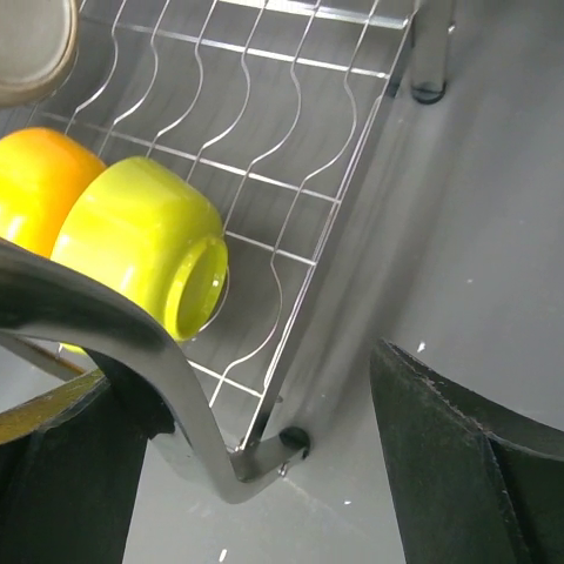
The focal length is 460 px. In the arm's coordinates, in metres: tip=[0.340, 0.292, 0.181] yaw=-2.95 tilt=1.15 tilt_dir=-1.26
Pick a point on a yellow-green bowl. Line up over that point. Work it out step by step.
Yellow-green bowl: pixel (141, 232)
Where the gripper would land: (264, 348)
Offset right in the image ≈ -0.067 m
Offset up in the image ≈ 0.059 m
Image right, in the arm's axes = (cos(yaw), sin(yaw)) = (cos(-2.95), sin(-2.95)) = (-0.982, -0.190)
Image up, in the arm's axes = (-sin(yaw), cos(yaw)) = (0.190, -0.982)
Move = offset right * image right + offset up * image up = -0.067 * (-0.982, -0.190) + 0.059 * (0.190, -0.982) = (0.077, -0.045) m
New position = tip + move = (0.340, 0.292) + (0.077, -0.045) = (0.417, 0.247) m
Length of the move = sqrt(0.077^2 + (-0.045)^2) = 0.089 m
Lined up before moving (within 0.02 m)? 0.089 >= 0.02, so no
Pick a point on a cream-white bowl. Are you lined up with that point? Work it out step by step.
Cream-white bowl: pixel (0, 53)
Where the gripper would land: (264, 348)
Offset right in the image ≈ -0.193 m
Offset up in the image ≈ 0.202 m
Image right, in the arm's axes = (cos(yaw), sin(yaw)) = (cos(-2.95), sin(-2.95)) = (-0.982, -0.190)
Image up, in the arm's axes = (-sin(yaw), cos(yaw)) = (0.190, -0.982)
Move = offset right * image right + offset up * image up = -0.193 * (-0.982, -0.190) + 0.202 * (0.190, -0.982) = (0.228, -0.162) m
New position = tip + move = (0.340, 0.292) + (0.228, -0.162) = (0.568, 0.130) m
Length of the move = sqrt(0.228^2 + (-0.162)^2) = 0.280 m
Lined up (within 0.02 m)? 0.280 >= 0.02, so no
